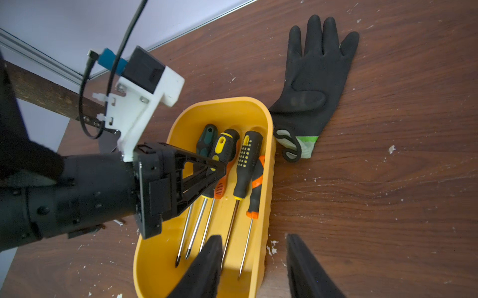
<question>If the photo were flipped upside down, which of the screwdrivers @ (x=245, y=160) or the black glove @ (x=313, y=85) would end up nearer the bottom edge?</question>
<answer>the black glove</answer>
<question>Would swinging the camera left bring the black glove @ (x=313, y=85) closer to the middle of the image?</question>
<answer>no</answer>
